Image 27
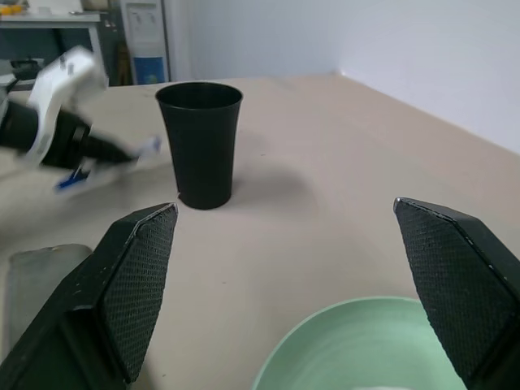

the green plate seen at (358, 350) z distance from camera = 7.9 inches.
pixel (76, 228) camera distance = 11.8 inches.
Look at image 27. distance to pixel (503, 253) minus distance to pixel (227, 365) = -5.2 inches.
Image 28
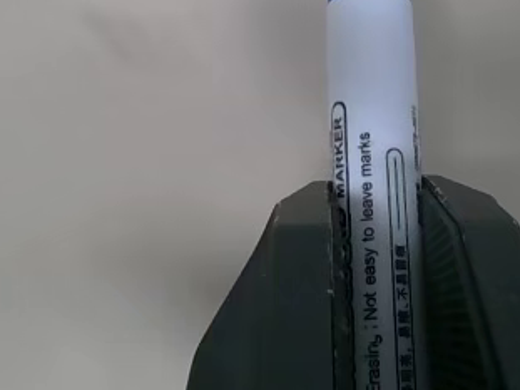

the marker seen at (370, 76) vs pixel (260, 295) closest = Pixel (260, 295).
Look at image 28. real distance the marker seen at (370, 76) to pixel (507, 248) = 1.4 inches.
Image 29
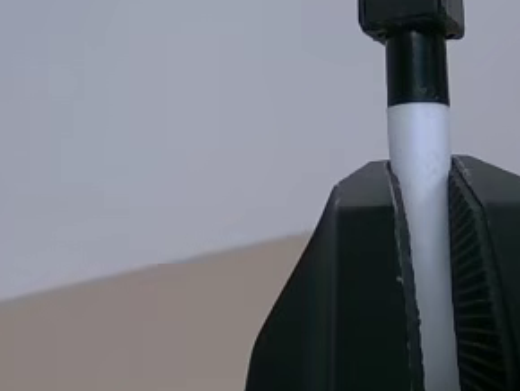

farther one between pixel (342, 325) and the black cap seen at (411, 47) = The black cap seen at (411, 47).
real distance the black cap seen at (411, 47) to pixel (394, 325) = 1.9 inches.
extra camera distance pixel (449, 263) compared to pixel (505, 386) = 1.1 inches.
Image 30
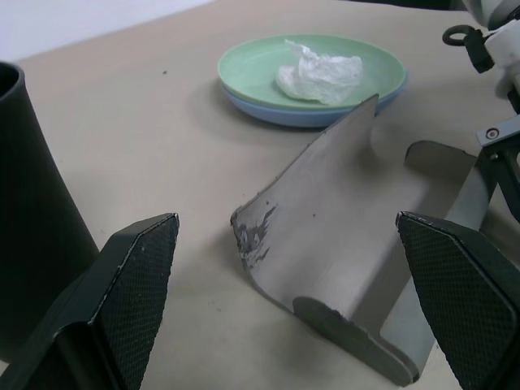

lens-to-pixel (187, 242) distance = 7.6 inches.
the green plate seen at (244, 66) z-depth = 14.5 inches.
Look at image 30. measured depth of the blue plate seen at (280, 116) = 10.8 inches.
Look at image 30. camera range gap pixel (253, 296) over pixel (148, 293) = 3.4 inches.
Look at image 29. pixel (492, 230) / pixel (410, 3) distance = 1.6 inches.
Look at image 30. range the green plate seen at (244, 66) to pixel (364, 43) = 5.4 inches.
